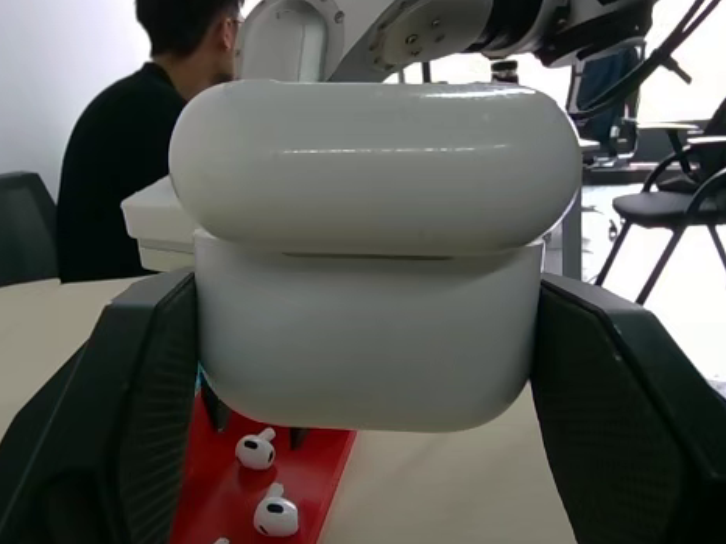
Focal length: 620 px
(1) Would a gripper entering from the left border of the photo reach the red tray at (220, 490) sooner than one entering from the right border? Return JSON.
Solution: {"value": "yes"}
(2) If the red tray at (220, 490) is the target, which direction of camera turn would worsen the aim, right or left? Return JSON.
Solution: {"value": "right"}
